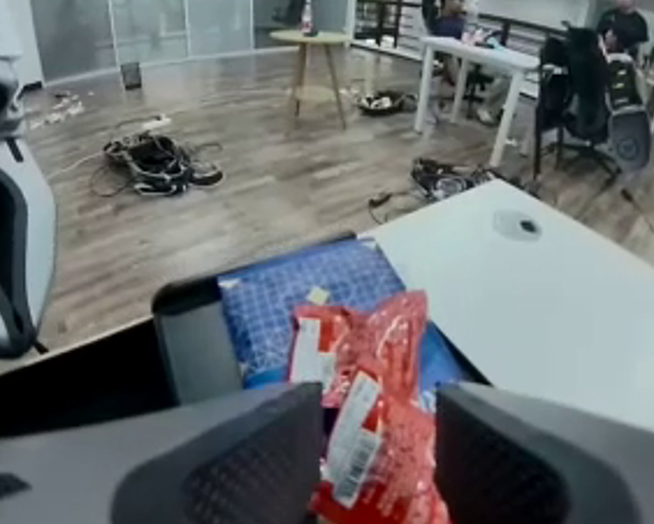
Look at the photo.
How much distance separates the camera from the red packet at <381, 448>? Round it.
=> 0.12 metres or so.
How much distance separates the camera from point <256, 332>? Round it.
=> About 0.17 metres from the camera.
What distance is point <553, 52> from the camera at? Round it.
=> I'd say 1.64 metres.
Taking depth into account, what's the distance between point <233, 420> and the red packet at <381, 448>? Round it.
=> Best guess: 0.07 metres.
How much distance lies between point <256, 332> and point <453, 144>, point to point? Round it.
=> Somewhere around 2.58 metres.
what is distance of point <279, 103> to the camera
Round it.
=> I'd estimate 2.94 metres.
